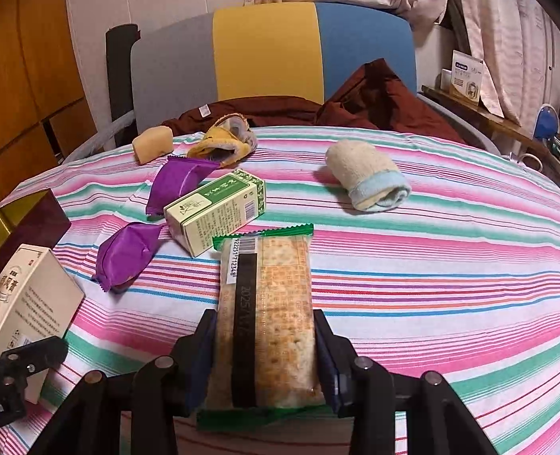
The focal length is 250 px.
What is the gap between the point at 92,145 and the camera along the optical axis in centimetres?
60.2

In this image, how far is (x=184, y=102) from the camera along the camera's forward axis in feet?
2.627

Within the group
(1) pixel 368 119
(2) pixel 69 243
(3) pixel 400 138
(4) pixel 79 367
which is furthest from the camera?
(1) pixel 368 119

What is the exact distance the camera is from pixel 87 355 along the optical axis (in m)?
0.106

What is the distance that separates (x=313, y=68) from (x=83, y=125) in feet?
4.089

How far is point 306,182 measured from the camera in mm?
235

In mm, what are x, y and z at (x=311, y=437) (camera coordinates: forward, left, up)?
(78, -16, -91)

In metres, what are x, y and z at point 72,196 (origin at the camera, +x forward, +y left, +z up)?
(0.265, 0.304, 0.056)

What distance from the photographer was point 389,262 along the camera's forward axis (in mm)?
158

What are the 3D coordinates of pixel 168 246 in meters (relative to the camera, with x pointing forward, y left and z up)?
(0.172, 0.084, -0.013)

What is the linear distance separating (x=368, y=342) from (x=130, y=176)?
32.1 cm

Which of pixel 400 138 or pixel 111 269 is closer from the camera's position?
pixel 111 269

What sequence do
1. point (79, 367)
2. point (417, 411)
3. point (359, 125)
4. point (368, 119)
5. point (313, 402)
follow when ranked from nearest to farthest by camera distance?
point (417, 411) → point (313, 402) → point (79, 367) → point (359, 125) → point (368, 119)

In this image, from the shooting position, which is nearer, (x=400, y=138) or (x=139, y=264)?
(x=139, y=264)

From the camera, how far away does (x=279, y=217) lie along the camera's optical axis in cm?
19.4

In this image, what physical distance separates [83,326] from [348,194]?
23.2 centimetres

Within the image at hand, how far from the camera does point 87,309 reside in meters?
0.131

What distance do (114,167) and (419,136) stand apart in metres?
0.504

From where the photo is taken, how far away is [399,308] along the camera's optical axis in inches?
5.14

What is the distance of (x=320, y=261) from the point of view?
0.160 metres

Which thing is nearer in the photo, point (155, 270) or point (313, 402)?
point (313, 402)

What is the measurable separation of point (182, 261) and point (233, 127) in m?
0.150

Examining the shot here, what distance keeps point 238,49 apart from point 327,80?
13.05 inches
